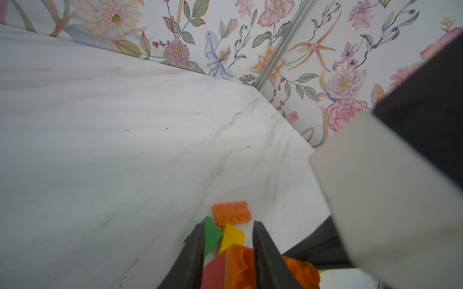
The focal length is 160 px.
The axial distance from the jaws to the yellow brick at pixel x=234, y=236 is 8 centimeters.
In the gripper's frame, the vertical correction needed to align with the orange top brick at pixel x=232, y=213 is 12 centimeters down.
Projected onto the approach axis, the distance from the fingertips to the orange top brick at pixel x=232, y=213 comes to 11 centimeters.
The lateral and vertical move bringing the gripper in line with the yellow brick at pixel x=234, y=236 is 1 centimeter right and 12 centimeters down.
